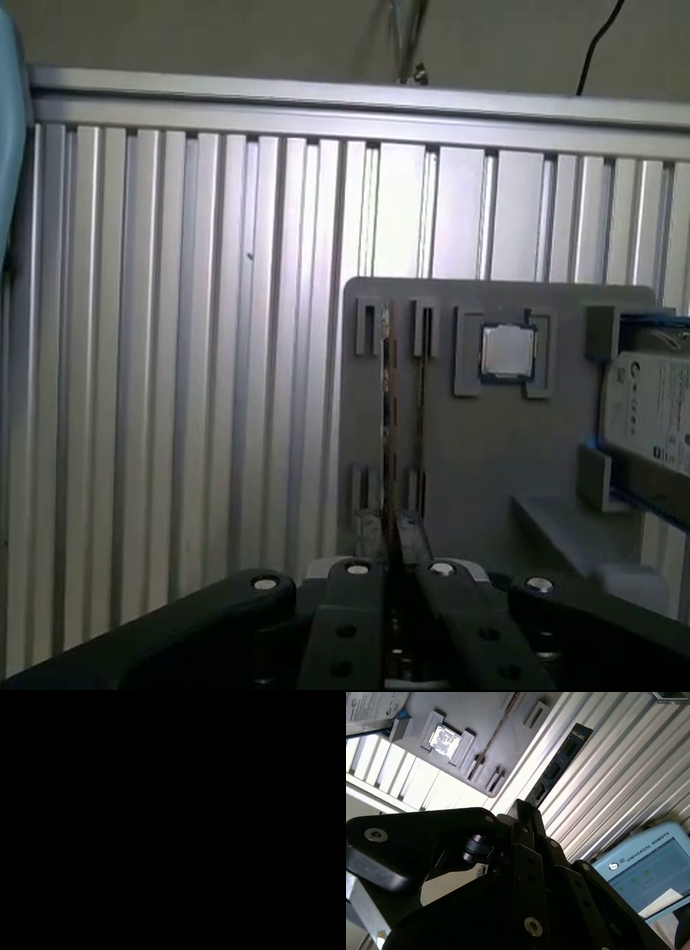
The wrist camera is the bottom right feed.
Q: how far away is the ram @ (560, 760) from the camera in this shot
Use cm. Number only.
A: 14.5
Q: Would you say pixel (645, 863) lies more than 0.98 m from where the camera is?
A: No
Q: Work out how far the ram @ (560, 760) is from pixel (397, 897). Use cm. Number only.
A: 11.6
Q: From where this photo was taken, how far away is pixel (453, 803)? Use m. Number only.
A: 0.390
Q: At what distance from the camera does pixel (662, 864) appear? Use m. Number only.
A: 0.419
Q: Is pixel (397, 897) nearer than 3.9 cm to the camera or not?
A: No
